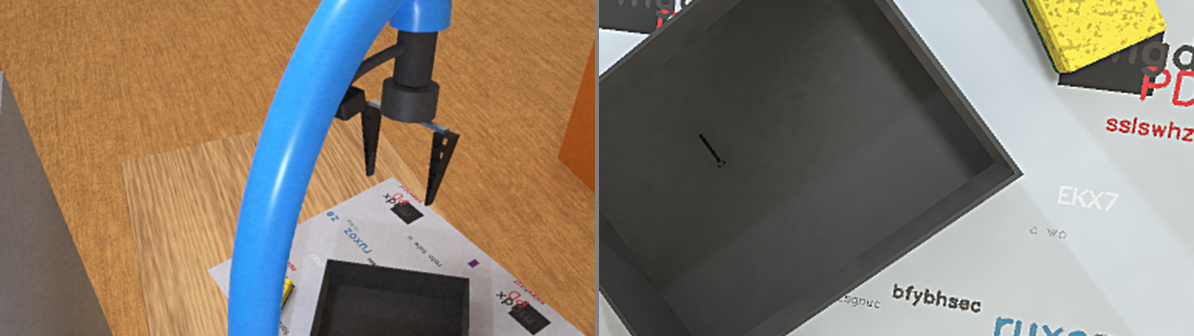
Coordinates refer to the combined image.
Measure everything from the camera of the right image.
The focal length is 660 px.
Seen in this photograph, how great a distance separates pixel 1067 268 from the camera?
428mm

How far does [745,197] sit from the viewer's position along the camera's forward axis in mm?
415

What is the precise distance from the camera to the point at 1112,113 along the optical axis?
419 millimetres

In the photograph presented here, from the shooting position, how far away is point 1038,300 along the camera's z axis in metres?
0.430

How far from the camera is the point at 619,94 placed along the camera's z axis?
399mm

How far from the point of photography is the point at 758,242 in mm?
418

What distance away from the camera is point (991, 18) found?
41.1 centimetres
